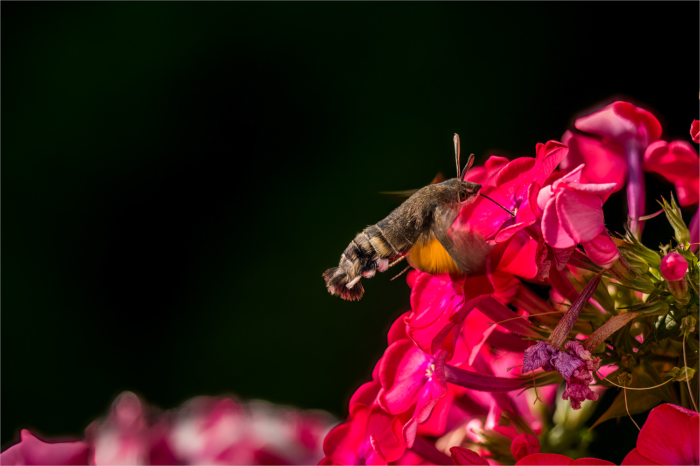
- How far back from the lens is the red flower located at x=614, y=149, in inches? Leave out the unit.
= 6.5
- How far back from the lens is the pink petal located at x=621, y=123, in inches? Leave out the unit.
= 6.3
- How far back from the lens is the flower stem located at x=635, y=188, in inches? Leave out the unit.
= 6.5
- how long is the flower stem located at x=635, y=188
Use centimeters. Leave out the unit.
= 2.1
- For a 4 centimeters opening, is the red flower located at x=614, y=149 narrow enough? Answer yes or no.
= Yes
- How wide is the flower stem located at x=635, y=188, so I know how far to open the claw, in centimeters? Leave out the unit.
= 0.3
